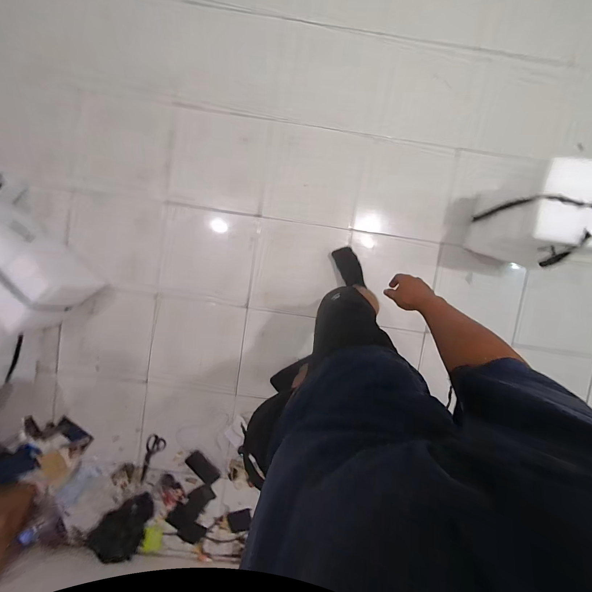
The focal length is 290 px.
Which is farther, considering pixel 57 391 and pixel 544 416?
pixel 57 391

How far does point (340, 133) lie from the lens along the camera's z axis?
118.0cm

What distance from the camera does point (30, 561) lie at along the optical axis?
44.42 inches

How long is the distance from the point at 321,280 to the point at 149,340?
80.1 centimetres

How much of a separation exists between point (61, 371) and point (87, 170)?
0.863 m

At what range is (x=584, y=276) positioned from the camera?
1278 mm

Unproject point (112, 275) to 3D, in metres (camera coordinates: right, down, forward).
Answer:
(-0.779, -0.086, 1.231)

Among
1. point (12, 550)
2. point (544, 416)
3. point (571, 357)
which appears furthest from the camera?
point (571, 357)

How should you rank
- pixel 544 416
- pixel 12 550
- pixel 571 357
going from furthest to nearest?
pixel 571 357 → pixel 12 550 → pixel 544 416

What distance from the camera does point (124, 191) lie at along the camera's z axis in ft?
4.023

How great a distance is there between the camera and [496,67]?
116.3 cm

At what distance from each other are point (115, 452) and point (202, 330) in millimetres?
672

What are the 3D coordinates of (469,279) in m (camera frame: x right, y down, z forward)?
(0.752, -0.071, 1.253)

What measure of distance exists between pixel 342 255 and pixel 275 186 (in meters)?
0.408

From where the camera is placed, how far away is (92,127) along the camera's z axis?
3.921 ft

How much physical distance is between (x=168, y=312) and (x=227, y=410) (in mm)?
505

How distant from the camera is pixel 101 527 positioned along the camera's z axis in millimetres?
1256

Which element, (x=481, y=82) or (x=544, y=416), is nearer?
(x=544, y=416)

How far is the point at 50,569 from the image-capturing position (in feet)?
3.752

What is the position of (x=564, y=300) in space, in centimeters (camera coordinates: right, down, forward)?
(123.5, 2.3, 133.4)

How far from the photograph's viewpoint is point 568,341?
1.351 meters

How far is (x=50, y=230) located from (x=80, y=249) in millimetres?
134
